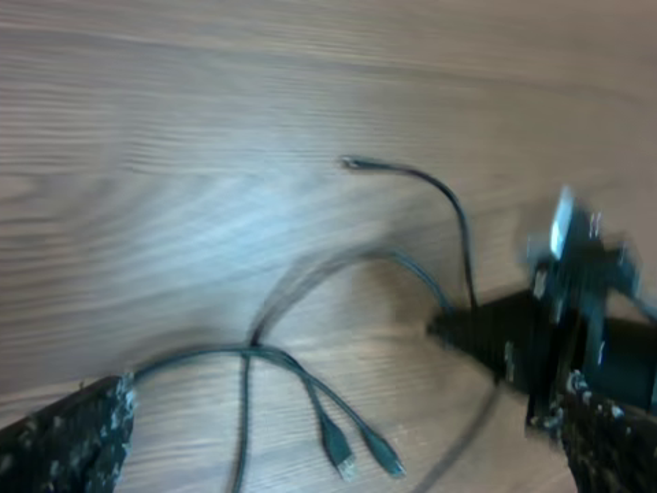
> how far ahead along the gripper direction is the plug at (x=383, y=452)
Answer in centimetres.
17
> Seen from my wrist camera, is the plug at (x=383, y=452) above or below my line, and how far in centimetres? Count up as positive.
-22
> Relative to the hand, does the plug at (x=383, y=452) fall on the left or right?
right
